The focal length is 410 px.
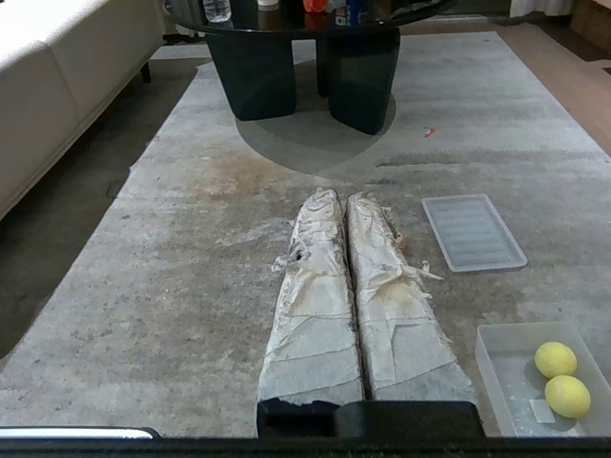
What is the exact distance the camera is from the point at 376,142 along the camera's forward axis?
4.646ft

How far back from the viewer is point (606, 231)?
103.0 centimetres

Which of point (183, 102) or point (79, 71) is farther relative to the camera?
point (183, 102)

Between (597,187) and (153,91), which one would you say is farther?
(153,91)

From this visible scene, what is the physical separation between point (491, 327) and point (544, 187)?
23.20 inches

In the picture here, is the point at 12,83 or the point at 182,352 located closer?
the point at 182,352

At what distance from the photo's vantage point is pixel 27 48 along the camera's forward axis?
3.520 ft

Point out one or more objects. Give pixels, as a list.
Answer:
- clear box [494, 369]

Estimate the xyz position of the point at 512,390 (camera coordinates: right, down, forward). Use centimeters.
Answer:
(37.7, 29.6, 74.0)

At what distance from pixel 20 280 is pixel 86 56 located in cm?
73.2

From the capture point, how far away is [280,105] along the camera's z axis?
1557 mm

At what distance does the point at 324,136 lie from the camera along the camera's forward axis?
4.812 ft

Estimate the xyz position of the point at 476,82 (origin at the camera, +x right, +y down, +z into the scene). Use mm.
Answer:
(729, -626, 1739)

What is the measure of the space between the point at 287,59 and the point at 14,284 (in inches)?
42.10

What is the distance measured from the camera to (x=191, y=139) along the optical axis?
1511 millimetres

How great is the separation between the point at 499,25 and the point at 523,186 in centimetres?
154.0

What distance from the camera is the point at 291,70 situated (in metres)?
1.47

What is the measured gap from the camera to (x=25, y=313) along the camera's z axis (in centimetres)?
94.5
